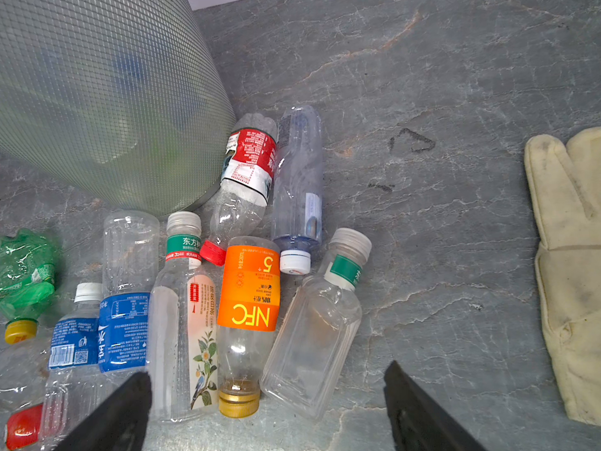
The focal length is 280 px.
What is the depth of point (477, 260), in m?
0.272
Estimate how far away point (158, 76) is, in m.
0.232
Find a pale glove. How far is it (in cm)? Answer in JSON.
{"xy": [593, 270], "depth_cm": 23.1}
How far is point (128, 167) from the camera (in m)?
0.270
